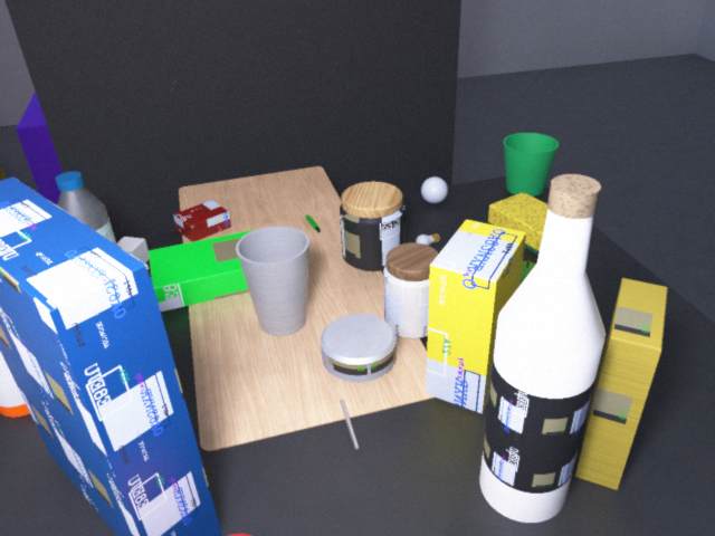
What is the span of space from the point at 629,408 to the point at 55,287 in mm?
429

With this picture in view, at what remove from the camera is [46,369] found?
16.17 inches

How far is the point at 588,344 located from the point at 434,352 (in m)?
0.21

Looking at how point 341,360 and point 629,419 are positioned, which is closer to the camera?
point 629,419

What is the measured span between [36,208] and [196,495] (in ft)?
0.81

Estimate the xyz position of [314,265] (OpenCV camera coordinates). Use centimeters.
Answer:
(-6.1, -0.4, 86.4)

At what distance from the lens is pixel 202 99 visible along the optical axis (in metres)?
1.21

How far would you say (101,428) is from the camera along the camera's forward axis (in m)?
0.39

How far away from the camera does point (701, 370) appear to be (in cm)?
66.6

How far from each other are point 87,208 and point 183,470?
43.3 centimetres

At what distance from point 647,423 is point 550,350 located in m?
0.26

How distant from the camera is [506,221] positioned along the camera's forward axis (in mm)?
897

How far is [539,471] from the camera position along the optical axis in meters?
0.48

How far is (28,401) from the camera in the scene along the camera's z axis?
1.771ft

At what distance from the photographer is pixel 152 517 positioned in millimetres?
450

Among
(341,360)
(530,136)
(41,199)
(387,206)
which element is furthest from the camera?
(530,136)

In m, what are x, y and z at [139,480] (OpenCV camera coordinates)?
(-0.152, 0.148, 0.427)

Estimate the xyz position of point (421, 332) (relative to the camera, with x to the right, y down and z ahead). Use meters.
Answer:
(0.075, 0.075, 0.713)

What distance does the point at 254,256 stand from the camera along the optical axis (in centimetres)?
73.4

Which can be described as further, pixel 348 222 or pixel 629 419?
pixel 348 222

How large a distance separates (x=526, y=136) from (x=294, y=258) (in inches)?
21.39

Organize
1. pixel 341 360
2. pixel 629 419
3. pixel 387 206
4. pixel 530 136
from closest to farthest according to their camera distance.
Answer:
pixel 629 419 < pixel 341 360 < pixel 387 206 < pixel 530 136

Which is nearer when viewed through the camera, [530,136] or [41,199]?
[41,199]
